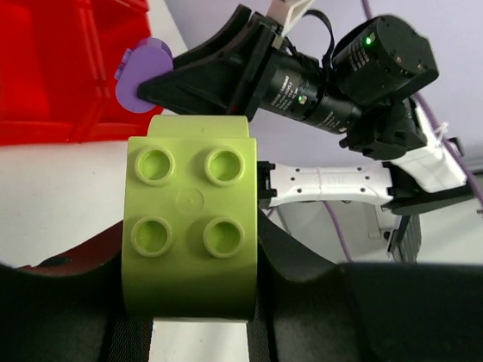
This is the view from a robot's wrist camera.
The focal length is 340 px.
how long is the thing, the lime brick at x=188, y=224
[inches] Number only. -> 2.3
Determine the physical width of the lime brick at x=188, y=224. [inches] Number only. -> 1.3
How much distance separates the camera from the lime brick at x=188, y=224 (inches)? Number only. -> 3.3
